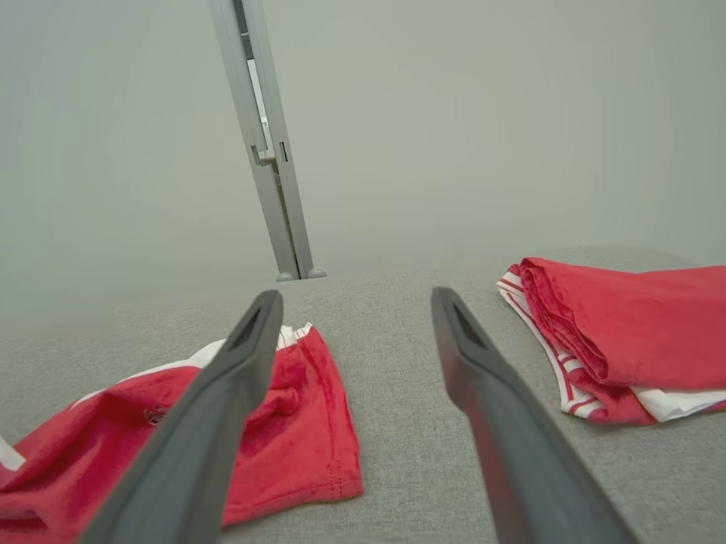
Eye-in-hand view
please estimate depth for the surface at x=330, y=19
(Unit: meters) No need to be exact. Close to 0.58 meters.
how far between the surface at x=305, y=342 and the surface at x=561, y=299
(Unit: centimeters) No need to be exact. Best guess: 21 centimeters.
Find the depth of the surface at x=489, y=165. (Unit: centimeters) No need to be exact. Looks like 69 centimeters.
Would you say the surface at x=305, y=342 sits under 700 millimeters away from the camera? Yes.
